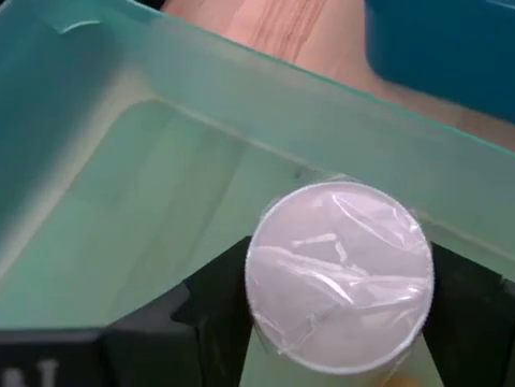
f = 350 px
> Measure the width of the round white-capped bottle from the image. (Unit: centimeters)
4.4 cm
